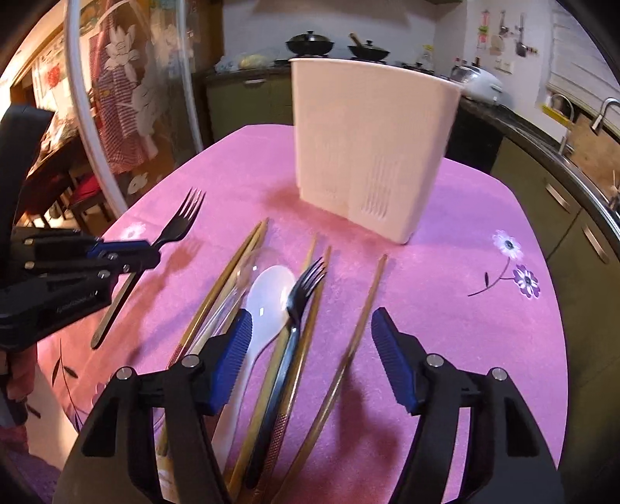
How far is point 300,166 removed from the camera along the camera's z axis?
235 mm

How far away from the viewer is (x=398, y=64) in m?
1.374

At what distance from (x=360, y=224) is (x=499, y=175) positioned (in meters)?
0.791

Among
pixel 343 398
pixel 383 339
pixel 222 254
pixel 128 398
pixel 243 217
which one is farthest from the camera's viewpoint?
pixel 243 217

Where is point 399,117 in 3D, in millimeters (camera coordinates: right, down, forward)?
(65, -98, 140)

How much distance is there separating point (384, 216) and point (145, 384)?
0.701 ft

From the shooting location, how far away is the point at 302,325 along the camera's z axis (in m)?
0.167

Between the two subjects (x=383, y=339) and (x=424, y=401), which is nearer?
(x=424, y=401)

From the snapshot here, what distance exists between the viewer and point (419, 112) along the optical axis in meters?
0.128

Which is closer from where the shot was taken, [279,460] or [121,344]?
[279,460]

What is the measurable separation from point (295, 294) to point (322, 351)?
4.5cm

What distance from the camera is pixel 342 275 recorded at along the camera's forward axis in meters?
0.199

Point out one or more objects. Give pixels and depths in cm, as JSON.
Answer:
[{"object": "white spoon", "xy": [269, 291], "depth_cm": 17.4}]

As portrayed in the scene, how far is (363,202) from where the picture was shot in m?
0.216

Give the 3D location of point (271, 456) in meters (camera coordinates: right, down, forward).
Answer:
(-0.021, 0.120, 0.103)

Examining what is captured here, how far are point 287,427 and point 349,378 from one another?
2.04 inches

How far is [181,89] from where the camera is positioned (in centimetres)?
88.6

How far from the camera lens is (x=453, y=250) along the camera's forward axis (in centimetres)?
21.8
